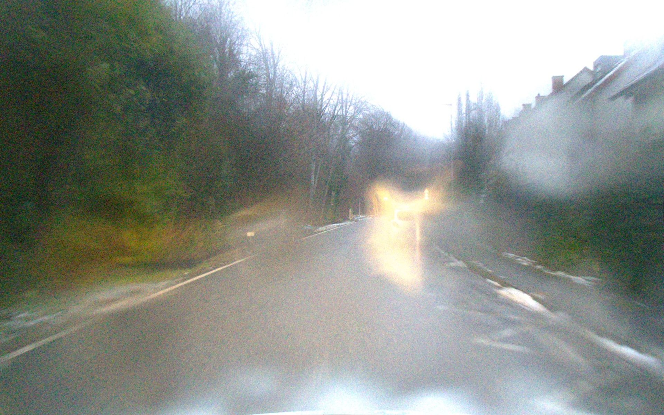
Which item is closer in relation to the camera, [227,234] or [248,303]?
[248,303]

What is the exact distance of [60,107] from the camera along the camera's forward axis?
961 cm

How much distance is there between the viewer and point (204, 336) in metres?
6.73

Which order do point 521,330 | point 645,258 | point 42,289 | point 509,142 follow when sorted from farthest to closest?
point 509,142
point 42,289
point 645,258
point 521,330

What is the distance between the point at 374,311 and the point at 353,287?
2599mm

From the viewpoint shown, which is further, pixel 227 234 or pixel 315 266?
pixel 227 234

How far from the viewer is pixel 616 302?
27.3 feet

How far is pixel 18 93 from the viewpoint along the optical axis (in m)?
9.85

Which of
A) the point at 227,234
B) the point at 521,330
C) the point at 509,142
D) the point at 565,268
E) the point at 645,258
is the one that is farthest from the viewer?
the point at 509,142

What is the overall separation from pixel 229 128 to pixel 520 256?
1160 cm

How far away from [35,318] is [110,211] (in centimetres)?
495

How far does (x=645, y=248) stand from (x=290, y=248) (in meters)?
13.2

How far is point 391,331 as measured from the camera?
703 cm

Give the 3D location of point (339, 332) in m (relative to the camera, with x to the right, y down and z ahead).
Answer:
(0.03, 1.57, 7.15)

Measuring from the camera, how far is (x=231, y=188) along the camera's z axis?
84.1 ft

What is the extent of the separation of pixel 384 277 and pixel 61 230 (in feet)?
21.3

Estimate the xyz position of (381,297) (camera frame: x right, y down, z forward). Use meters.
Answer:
(0.75, 1.54, 9.59)

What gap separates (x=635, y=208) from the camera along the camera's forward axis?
8315 millimetres

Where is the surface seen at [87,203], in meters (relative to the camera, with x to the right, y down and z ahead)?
(-4.90, 0.00, 10.95)

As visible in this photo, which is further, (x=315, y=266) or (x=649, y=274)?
(x=315, y=266)

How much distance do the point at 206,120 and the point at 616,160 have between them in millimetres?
11659

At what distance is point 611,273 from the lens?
369 inches

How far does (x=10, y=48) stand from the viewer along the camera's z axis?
7.95m
